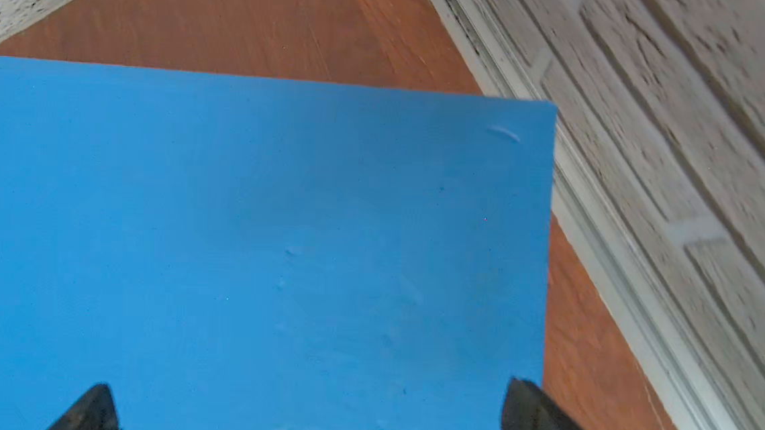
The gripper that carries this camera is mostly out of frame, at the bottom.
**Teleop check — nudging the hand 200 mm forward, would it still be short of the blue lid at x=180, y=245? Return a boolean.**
false

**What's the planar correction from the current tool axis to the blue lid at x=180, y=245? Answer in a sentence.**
The sideways and vertical offset from the gripper's axis to the blue lid at x=180, y=245 is 56 mm left and 24 mm down.

